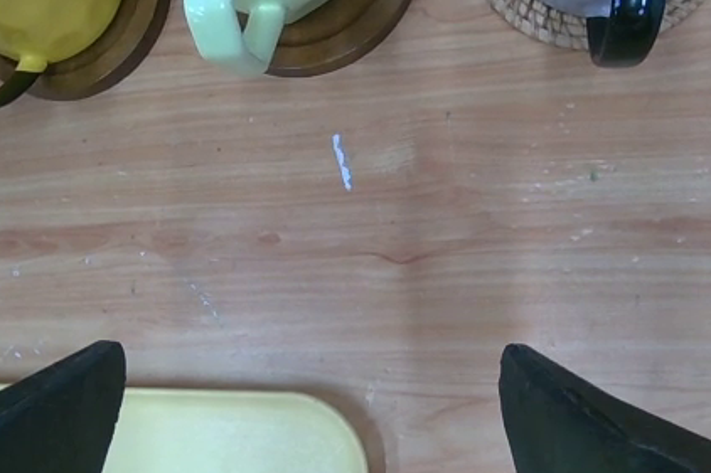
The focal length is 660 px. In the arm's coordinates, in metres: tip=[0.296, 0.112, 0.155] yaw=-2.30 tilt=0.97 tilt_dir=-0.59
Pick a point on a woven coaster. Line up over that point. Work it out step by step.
Woven coaster: at (523, 10)
Going straight down, the gripper lands at: (384, 348)
Error right in the picture ≈ 0.061 m
Error up in the picture ≈ 0.143 m
Picture right, in the arm's axes = (cos(yaw), sin(yaw)) = (cos(-2.30), sin(-2.30)) = (-0.666, -0.746)
Picture up, in the arm's axes = (-sin(yaw), cos(yaw)) = (0.746, -0.666)
Move = error right · picture right + error up · picture up = 0.061 · (-0.666, -0.746) + 0.143 · (0.746, -0.666) = (0.066, -0.141) m
Target = tip + move = (0.296, 0.112) + (0.066, -0.141) = (0.362, -0.029) m
Distance to move = √(0.066² + (-0.141)²) = 0.156 m
Lined up before moving (within 0.02 m)? 0.156 ≥ 0.02, so no
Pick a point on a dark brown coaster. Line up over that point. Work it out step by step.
Dark brown coaster: at (108, 61)
Going straight down, the gripper lands at: (384, 348)
Error right in the picture ≈ -0.128 m
Error up in the picture ≈ 0.133 m
Picture right, in the arm's axes = (cos(yaw), sin(yaw)) = (cos(-2.30), sin(-2.30)) = (-0.666, -0.746)
Picture up, in the arm's axes = (-sin(yaw), cos(yaw)) = (0.746, -0.666)
Move = error right · picture right + error up · picture up = -0.128 · (-0.666, -0.746) + 0.133 · (0.746, -0.666) = (0.184, 0.007) m
Target = tip + move = (0.296, 0.112) + (0.184, 0.007) = (0.480, 0.119) m
Distance to move = √(0.184² + 0.007²) = 0.184 m
Lined up before moving (within 0.02 m)? 0.184 ≥ 0.02, so no
